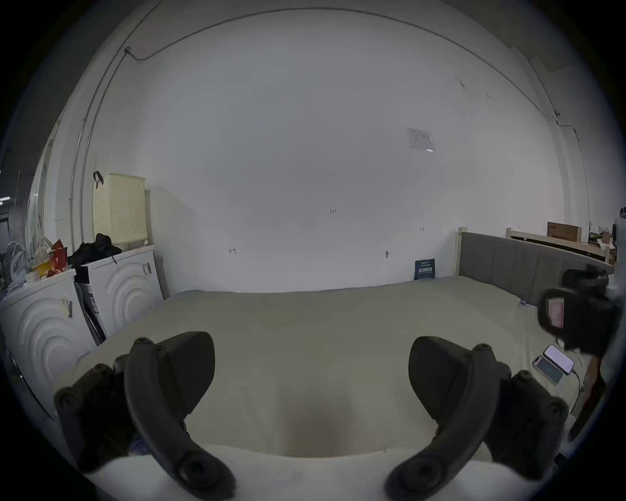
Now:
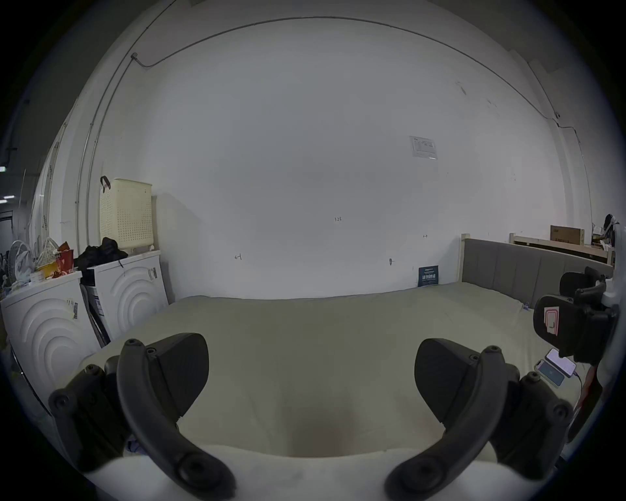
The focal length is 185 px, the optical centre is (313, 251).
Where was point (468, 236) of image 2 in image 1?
[465, 229]
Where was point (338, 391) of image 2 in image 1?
[333, 387]
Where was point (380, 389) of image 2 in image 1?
[376, 385]
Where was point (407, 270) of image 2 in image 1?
[403, 263]
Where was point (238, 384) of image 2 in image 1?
[232, 380]
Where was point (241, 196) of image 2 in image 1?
[235, 188]
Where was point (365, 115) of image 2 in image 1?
[362, 106]
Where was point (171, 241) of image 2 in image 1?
[165, 235]
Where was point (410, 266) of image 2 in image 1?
[406, 260]
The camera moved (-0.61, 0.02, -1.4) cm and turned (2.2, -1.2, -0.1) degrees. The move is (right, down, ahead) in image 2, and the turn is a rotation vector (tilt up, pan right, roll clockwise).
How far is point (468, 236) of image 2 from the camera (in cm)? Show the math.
Match in image 1: (465, 229)
Lens distortion: too large to triangulate
Depth by eye ≈ 103.5 cm
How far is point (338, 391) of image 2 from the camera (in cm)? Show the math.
Match in image 1: (333, 387)
Lens distortion: too large to triangulate
Depth by eye ≈ 39.0 cm
